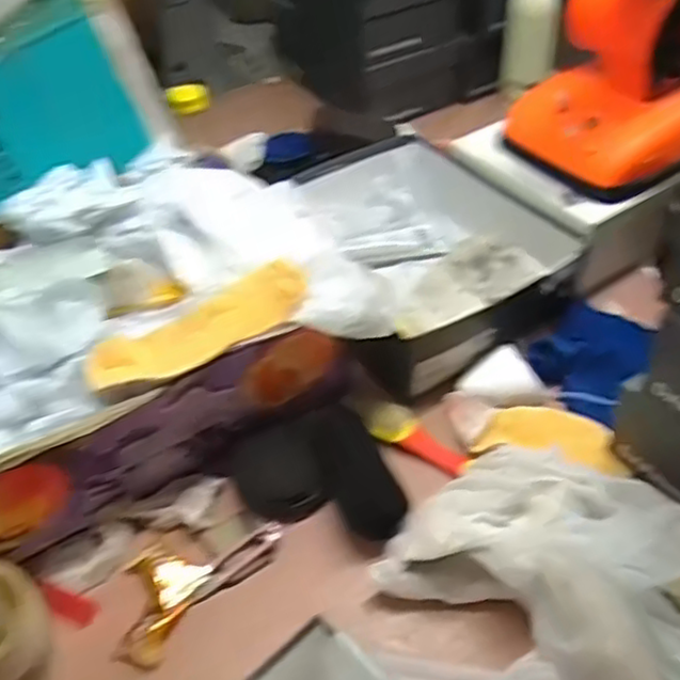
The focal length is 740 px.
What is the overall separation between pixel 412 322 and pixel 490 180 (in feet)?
0.693

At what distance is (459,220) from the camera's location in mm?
934

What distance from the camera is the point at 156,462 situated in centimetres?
67.1

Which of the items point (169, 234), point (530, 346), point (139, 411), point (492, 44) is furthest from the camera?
point (492, 44)

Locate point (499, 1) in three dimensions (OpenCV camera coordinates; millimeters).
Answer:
(227, -483, 1058)

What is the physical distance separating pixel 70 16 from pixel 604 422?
0.656 meters

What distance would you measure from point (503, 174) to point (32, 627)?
672 mm

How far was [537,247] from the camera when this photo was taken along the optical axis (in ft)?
2.779

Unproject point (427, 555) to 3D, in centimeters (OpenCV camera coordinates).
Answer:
(7.1, 17.5, 59.9)

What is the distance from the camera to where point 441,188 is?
94.6 cm

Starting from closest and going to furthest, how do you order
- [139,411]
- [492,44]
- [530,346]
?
[139,411], [530,346], [492,44]

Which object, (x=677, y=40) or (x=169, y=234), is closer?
(x=169, y=234)

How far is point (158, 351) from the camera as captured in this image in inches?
25.86

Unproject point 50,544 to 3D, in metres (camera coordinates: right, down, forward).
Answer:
(-0.252, 0.179, 0.646)

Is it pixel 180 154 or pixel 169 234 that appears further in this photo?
pixel 180 154

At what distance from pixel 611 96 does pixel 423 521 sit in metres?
0.512

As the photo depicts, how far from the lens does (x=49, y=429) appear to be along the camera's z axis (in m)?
0.581

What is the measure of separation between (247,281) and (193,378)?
10.7cm

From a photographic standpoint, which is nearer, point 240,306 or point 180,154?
point 240,306

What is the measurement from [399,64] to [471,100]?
0.163 metres

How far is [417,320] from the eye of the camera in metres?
0.824

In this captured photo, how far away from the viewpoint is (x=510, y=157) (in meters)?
0.875

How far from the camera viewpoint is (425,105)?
113.6cm
